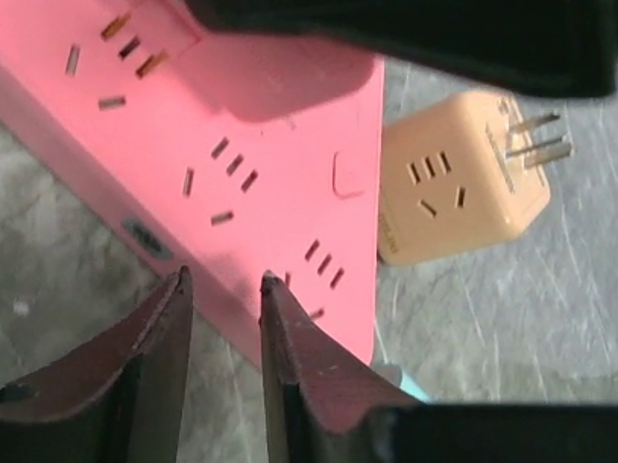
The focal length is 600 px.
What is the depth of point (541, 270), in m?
0.35
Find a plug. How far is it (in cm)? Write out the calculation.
Location: (465, 185)
Endpoints: (451, 97), (487, 246)
Size in the image = √((487 - 451)² + (246 - 97)²) = 153 px
Physical size ≈ 5.6 cm
Depth = focal length · physical size / size in the image = 600 · 5.6 / 153 = 22.0 cm
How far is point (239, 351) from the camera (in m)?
0.19
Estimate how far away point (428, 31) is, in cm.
8.6
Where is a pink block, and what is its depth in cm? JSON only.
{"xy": [225, 151], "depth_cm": 16.7}
